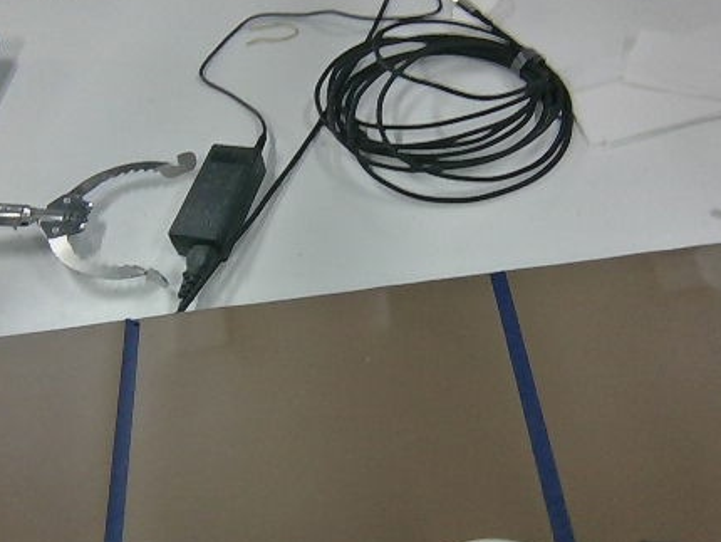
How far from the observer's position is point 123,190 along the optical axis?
0.693 metres

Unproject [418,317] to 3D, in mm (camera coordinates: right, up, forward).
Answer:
(36, -29, 481)

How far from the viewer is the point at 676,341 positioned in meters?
0.450

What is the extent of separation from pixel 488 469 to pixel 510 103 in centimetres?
37.5

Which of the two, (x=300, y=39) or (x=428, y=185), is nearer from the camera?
(x=428, y=185)

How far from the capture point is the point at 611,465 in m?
0.411

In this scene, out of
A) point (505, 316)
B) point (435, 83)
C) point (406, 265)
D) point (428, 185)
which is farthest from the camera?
point (435, 83)

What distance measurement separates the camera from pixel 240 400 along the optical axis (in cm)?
46.1

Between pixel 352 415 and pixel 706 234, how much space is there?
1.033ft

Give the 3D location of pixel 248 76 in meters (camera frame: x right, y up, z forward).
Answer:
(-0.111, 0.193, 0.775)

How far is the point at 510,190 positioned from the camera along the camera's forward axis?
636 mm

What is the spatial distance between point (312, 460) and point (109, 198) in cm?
36.4

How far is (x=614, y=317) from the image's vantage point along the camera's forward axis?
0.464 meters

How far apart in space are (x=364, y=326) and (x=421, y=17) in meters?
0.425

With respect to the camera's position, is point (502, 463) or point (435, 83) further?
point (435, 83)

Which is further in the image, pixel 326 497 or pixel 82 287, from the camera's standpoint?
pixel 82 287

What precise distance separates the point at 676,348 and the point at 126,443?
32.2 cm

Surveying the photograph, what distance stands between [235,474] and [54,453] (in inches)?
4.47

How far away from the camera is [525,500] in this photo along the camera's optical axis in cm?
40.4

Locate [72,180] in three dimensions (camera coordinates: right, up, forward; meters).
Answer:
(-0.264, 0.083, 0.711)

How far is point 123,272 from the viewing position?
2.037ft

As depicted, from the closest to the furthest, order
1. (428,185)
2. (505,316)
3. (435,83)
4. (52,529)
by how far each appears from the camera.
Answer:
1. (52,529)
2. (505,316)
3. (428,185)
4. (435,83)

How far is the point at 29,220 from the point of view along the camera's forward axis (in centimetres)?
65.2
